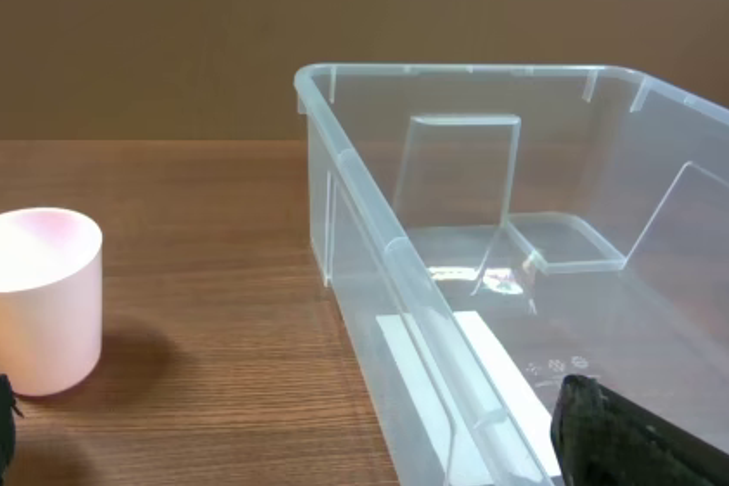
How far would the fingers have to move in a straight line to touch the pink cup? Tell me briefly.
10.6 in, roughly.
